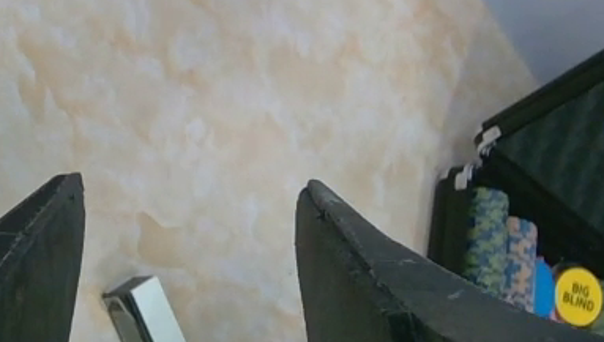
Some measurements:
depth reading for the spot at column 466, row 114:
67.0 centimetres
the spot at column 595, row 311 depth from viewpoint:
68.0 centimetres
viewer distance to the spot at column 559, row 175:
64.1 centimetres
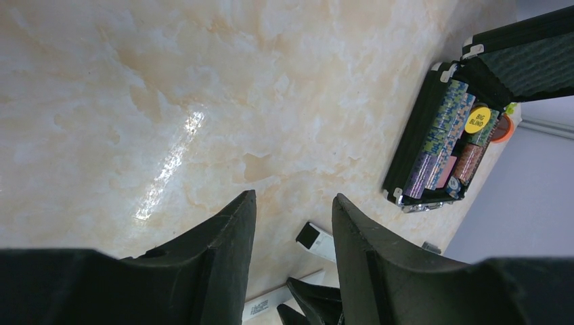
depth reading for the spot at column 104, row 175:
19.4 centimetres
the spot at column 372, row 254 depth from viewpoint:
7.6 centimetres
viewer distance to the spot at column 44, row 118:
16.3 centimetres
